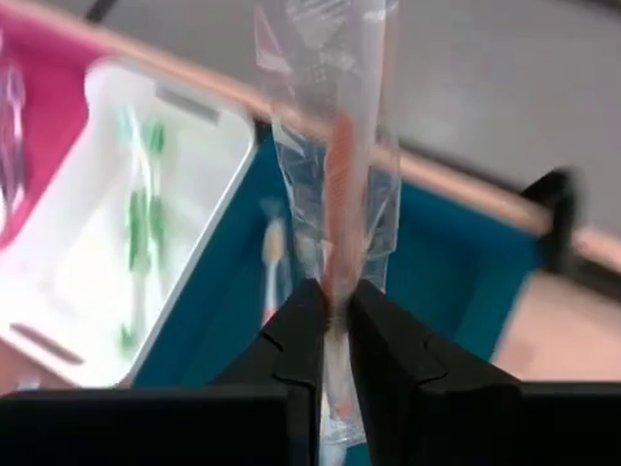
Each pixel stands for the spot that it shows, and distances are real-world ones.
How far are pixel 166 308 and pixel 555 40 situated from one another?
4.498ft

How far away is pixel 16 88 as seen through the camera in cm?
38.0

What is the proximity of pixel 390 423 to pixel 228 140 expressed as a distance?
0.277 m

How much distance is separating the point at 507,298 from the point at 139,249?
9.90 inches

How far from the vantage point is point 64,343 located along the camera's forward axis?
0.932ft

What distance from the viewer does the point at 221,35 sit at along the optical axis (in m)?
1.271

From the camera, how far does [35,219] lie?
0.299 metres

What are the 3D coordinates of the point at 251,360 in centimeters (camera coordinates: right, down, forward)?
(-0.9, 2.0, 6.6)

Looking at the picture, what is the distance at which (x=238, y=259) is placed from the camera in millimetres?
324

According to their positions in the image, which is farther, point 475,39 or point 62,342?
point 475,39

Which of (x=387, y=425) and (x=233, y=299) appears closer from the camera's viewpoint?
(x=387, y=425)

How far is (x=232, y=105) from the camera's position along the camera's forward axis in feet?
0.914

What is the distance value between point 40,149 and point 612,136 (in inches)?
51.17

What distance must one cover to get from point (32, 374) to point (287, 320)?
342 millimetres

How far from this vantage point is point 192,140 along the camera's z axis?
0.350 metres

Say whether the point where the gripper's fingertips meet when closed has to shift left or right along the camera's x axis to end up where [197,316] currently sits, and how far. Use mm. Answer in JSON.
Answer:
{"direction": "left", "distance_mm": 90}

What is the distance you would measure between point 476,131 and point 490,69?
199 millimetres

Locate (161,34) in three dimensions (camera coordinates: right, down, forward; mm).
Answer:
(-461, -613, 1291)

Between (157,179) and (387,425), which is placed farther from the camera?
(157,179)

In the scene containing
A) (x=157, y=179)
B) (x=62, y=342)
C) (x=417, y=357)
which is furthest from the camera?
(x=157, y=179)

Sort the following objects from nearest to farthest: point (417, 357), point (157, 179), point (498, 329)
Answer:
point (417, 357) < point (498, 329) < point (157, 179)

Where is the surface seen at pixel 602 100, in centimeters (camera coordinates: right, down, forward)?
(79.1, -36.0, 114.8)

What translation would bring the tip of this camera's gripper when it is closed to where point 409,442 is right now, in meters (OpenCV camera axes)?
(0.006, 0.013, -0.047)

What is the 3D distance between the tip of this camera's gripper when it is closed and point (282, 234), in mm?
209

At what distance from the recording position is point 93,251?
34.1 centimetres

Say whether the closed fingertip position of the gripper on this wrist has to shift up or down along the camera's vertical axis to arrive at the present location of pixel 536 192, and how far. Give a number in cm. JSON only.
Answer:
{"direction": "up", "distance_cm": 4.9}

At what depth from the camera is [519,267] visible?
0.843 ft
